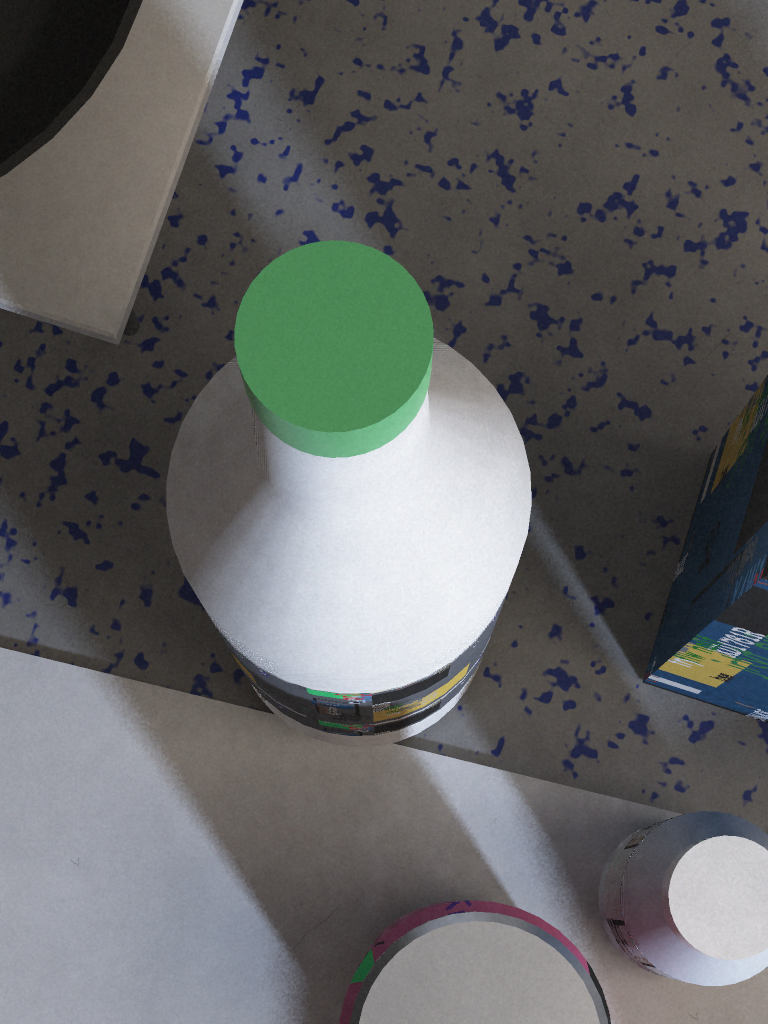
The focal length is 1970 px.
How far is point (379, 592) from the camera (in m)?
0.377
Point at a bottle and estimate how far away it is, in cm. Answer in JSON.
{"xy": [349, 499], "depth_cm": 34.0}
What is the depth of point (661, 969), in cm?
51.0
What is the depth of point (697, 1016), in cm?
56.8
